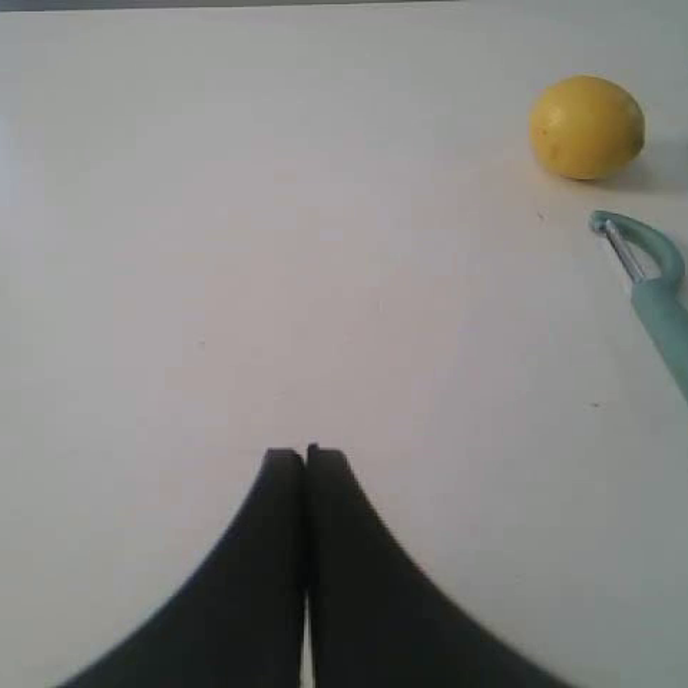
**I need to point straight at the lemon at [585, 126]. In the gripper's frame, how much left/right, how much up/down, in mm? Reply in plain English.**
The alignment correction needed for the lemon at [585, 126] in the gripper frame is 158 millimetres to the right and 30 millimetres up.

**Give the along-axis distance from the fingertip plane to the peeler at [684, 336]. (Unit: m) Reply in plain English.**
In the gripper's forward direction, the gap from the tips to the peeler at [684, 336] measures 0.180 metres.

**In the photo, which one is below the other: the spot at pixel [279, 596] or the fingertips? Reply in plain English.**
The spot at pixel [279, 596] appears below the fingertips in the photo.

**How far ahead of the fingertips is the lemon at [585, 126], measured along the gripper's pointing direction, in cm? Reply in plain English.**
Counting only the direction the gripper points, the lemon at [585, 126] is ahead of the jaw tips by 30.2 centimetres.

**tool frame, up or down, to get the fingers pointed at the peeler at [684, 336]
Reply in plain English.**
In the gripper's own frame, pointing straight at the peeler at [684, 336] requires the gripper to move down.

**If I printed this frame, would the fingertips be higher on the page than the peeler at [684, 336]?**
No.

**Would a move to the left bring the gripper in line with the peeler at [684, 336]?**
no

